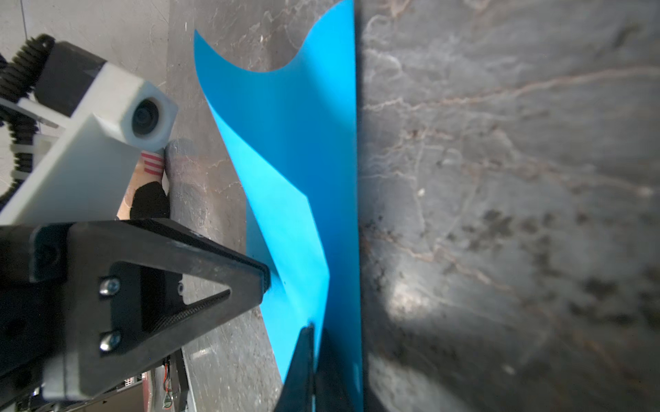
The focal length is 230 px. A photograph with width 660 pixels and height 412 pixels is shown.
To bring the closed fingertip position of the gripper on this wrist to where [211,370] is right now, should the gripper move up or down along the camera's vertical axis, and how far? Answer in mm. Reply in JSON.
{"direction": "down", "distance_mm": 97}

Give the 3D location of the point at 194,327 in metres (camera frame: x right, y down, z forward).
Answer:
(-0.057, 0.053, 0.109)

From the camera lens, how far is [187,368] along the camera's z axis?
308mm

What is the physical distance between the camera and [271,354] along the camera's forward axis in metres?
0.132

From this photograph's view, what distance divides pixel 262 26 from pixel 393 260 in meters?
0.139

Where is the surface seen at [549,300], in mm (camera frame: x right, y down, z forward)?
(46, 17, 46)

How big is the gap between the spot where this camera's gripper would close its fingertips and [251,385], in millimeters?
95

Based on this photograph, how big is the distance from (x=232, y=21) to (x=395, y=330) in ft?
0.674

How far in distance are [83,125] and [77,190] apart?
0.102ft

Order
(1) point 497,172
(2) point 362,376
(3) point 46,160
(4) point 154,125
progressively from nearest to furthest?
1. (1) point 497,172
2. (2) point 362,376
3. (3) point 46,160
4. (4) point 154,125

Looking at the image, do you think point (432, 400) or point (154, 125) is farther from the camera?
point (154, 125)

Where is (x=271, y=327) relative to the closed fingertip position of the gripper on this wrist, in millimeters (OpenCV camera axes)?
(-24, 12, 34)

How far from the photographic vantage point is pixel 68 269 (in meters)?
0.092

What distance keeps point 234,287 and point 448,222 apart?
9.7 centimetres

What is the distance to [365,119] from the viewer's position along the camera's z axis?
0.079 metres

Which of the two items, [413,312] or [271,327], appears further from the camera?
[271,327]

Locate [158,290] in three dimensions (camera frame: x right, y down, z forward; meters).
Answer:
(-0.087, 0.044, 0.127)

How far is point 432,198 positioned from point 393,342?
0.143 ft

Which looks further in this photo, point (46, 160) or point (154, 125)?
point (154, 125)

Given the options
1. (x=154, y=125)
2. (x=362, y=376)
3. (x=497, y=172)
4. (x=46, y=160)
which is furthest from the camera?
(x=154, y=125)

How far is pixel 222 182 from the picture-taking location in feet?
0.625

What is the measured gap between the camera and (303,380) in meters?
0.065

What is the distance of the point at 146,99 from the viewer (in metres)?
0.119

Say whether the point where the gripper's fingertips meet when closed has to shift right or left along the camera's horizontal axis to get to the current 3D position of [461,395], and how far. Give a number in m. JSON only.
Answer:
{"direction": "right", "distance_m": 0.037}

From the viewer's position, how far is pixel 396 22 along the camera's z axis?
0.069 m

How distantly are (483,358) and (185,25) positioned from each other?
38.7 cm

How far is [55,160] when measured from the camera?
3.99 inches
